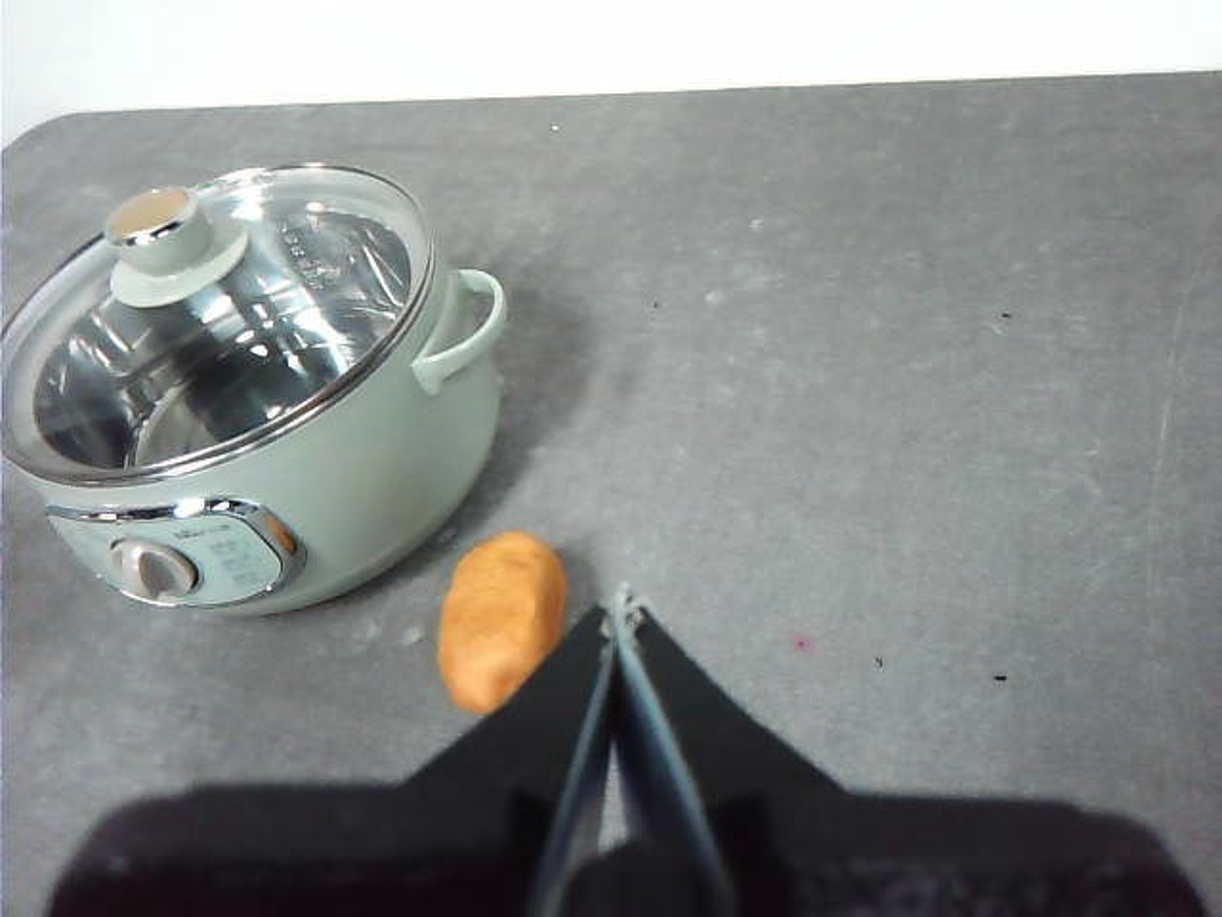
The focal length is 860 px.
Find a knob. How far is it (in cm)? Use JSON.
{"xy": [155, 572], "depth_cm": 41.0}
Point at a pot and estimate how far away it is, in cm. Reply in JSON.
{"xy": [252, 390], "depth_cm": 55.4}
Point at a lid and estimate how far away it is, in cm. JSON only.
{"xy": [231, 304], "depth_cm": 51.5}
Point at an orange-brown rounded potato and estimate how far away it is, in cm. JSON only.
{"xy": [503, 612], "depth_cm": 39.8}
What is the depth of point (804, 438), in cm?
49.8
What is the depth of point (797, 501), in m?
0.472
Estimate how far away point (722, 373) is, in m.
0.542
